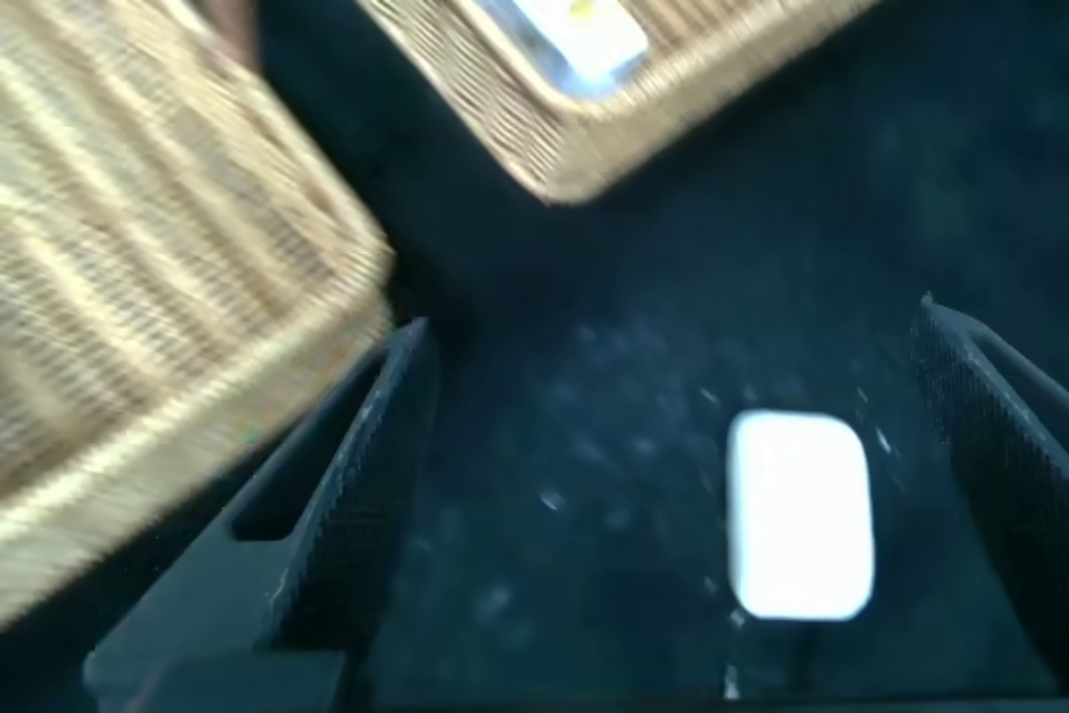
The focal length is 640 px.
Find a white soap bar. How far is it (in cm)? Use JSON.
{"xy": [802, 543], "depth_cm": 27.3}
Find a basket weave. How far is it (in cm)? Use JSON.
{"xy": [194, 256], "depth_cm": 25.3}
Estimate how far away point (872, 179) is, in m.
0.375
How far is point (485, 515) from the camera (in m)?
0.260
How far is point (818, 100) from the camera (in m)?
0.381
